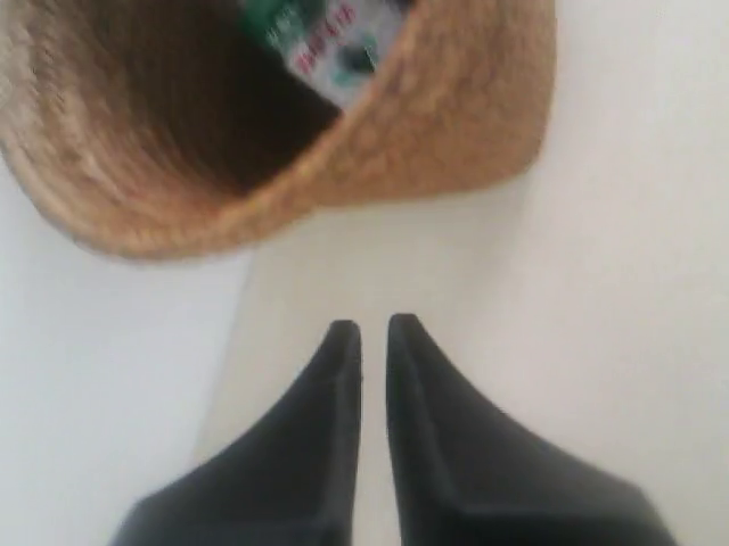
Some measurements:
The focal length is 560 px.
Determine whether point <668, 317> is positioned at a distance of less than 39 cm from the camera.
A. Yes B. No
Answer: A
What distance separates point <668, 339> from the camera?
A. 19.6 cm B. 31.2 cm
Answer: B
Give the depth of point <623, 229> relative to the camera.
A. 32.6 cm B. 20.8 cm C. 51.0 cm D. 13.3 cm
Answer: A
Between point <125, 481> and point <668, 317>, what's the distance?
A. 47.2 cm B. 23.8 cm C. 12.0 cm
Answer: A
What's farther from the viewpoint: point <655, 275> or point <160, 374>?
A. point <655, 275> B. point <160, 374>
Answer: B
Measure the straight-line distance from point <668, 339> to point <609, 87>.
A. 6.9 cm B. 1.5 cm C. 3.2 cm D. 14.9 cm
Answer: D
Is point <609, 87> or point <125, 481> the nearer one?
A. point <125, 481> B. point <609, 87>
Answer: B
